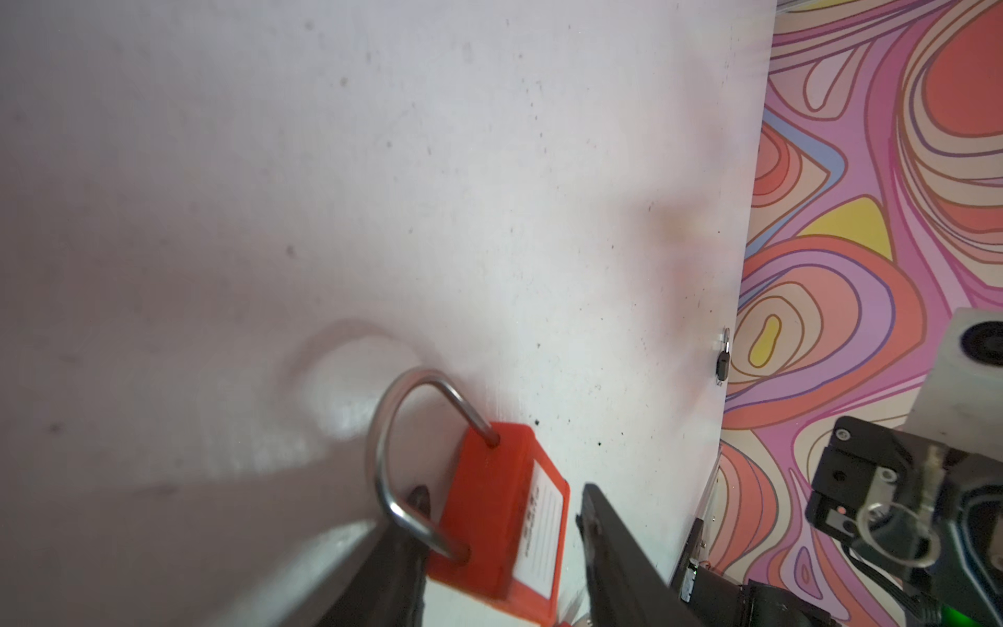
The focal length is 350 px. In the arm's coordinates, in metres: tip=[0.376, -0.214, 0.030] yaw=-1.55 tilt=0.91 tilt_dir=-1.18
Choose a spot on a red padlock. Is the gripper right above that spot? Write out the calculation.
Red padlock: pixel (499, 516)
Spot straight below the gripper: (501, 510)
Offset right in the image ~ -0.003 m
Offset up in the image ~ 0.000 m
Image right, in the arm's axes = (cos(yaw), sin(yaw)) = (cos(-1.55), sin(-1.55)) = (0.021, -1.000)
Image up, in the arm's axes = (-sin(yaw), cos(yaw)) = (1.000, 0.021)
Move = offset right * image right + offset up * image up = -0.003 * (0.021, -1.000) + 0.000 * (1.000, 0.021) = (0.000, 0.003) m
Target = tip + move = (0.376, -0.214) + (0.000, 0.003) = (0.376, -0.211) m
Distance to move = sqrt(0.000**2 + 0.003**2) = 0.003 m
Lined up (within 0.02 m)? 0.003 < 0.02, so yes
